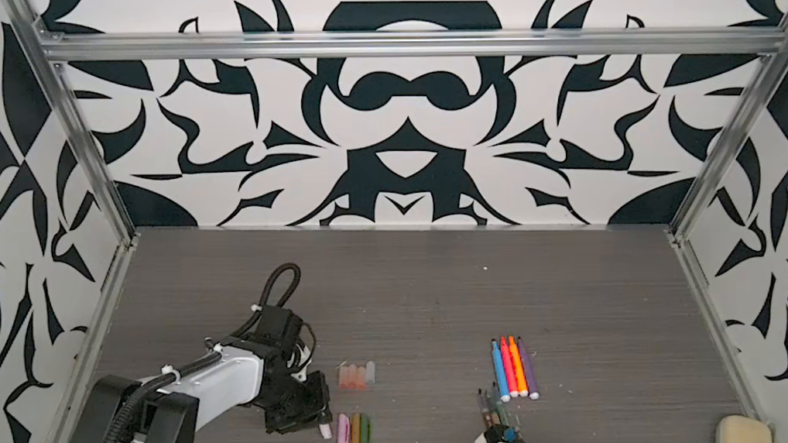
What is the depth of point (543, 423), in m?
0.962
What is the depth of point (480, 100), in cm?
105.4
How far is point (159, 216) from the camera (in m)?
1.250
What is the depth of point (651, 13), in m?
0.932
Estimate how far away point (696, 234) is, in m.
1.245
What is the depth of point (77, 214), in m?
1.107
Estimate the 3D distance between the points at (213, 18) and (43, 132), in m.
0.349
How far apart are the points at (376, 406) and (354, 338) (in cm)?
14.1
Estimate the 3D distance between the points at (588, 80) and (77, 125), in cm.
90.7
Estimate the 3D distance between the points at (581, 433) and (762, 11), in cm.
73.0
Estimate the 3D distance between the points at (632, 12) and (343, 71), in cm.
47.7
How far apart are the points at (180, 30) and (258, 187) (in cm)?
33.2
